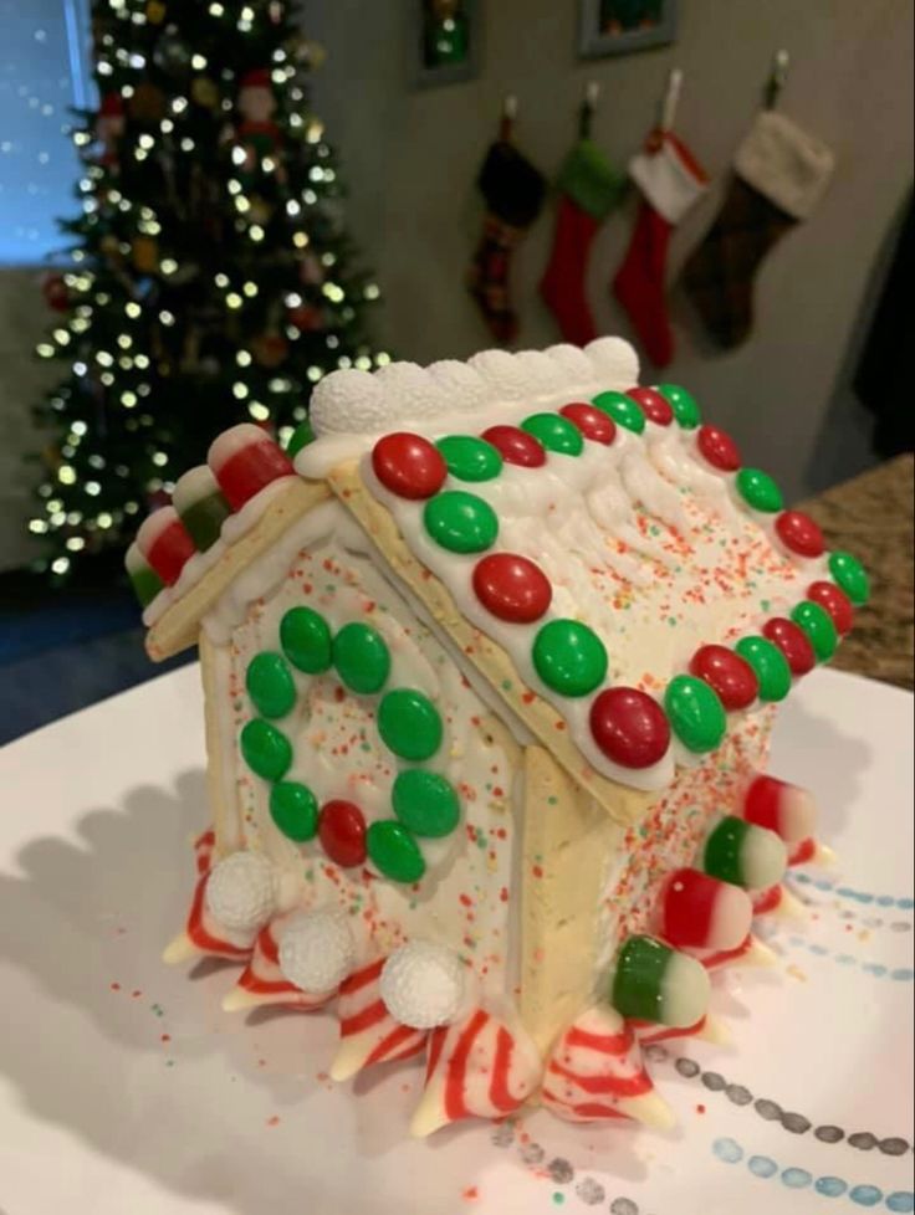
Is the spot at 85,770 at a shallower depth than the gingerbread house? No.
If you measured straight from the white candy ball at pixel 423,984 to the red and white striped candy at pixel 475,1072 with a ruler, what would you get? Roughly 0.017 m.
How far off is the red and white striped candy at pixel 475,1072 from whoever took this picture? Roughly 0.272 m.
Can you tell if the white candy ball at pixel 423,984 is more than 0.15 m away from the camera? Yes.
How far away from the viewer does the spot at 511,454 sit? Roughly 0.272 m.
